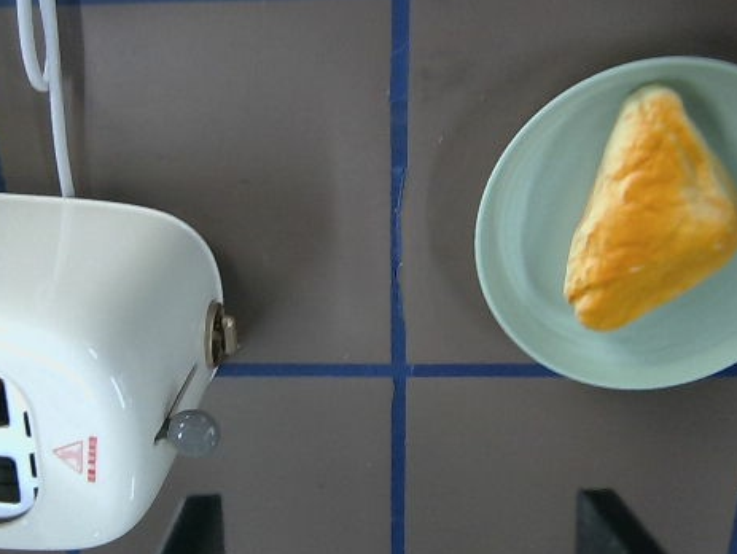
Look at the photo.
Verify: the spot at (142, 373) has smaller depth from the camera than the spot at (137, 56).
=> yes
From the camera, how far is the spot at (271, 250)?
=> ~0.453 metres
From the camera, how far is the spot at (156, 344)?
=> ~0.351 metres
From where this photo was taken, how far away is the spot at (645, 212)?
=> ~0.391 metres
